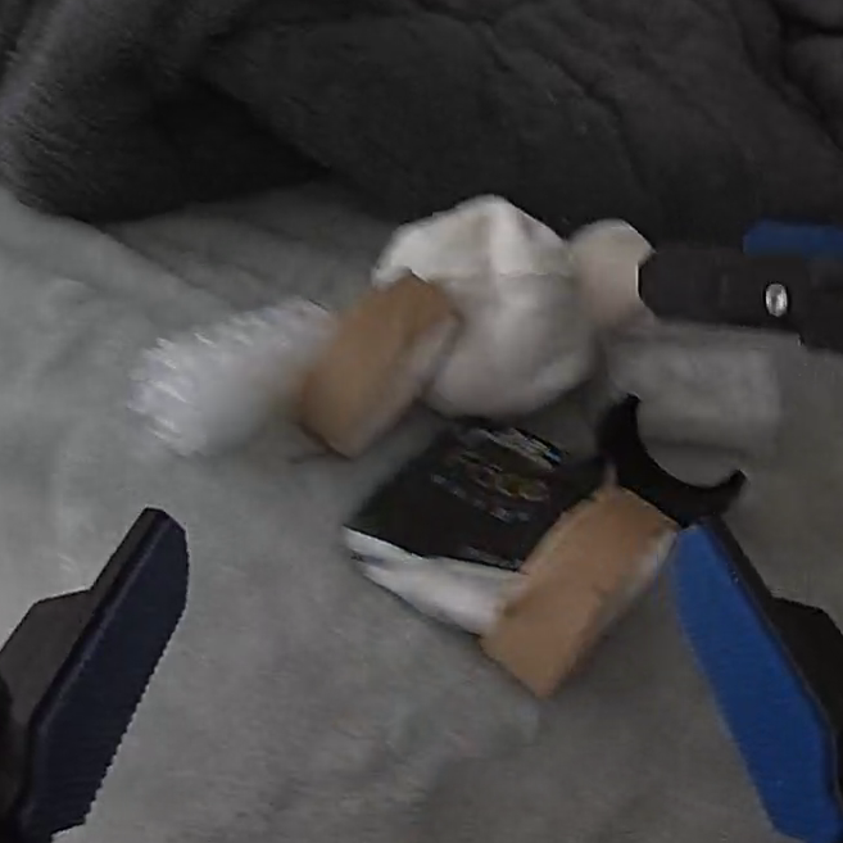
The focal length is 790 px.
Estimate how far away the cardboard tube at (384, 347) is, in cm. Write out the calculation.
True size ≈ 5.8 cm
Edge pixels: (324, 449), (424, 280)
Size in pixels = sqrt((424 - 324)^2 + (449 - 280)^2) = 196 px
Distance from the camera = focal length * true size / size in pixels = 790 * 5.8 / 196 = 23.4 cm
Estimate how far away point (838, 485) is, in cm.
26.4
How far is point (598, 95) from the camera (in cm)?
36.1
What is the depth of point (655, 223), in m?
0.363
